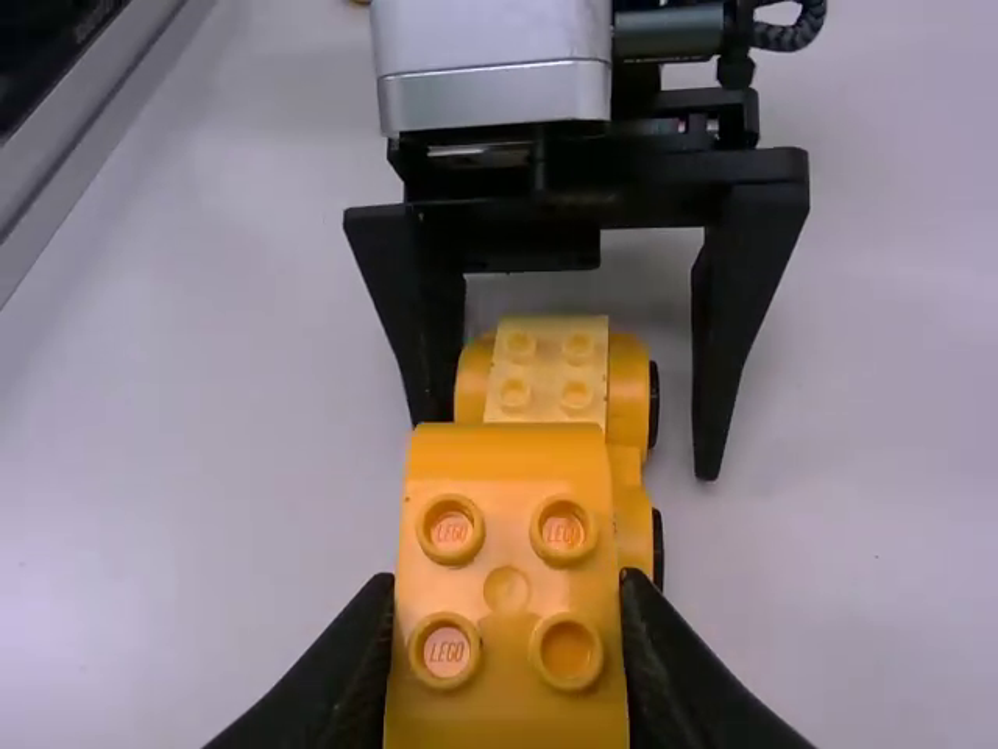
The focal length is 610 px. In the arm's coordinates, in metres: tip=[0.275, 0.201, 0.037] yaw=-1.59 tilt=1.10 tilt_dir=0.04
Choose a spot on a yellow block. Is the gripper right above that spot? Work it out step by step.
Yellow block: pixel (506, 587)
Spot straight below the gripper: (505, 606)
Gap right in the image: about 0.001 m
Gap up in the image: about -0.001 m
Image right, in the arm's axes = (cos(yaw), sin(yaw)) = (cos(-1.59), sin(-1.59)) = (-0.019, -1.000)
Image up, in the arm's axes = (-sin(yaw), cos(yaw)) = (1.000, -0.019)
Move = gap right * image right + gap up * image up = 0.001 * (-0.019, -1.000) + (-0.001) * (1.000, -0.019) = (-0.001, -0.001) m
Goal = tip + move = (0.275, 0.201) + (-0.001, -0.001) = (0.274, 0.200) m
Distance to move = sqrt((-0.001)^2 + (-0.001)^2) = 0.001 m
Lined up (within 0.02 m)? 0.001 < 0.02, so yes
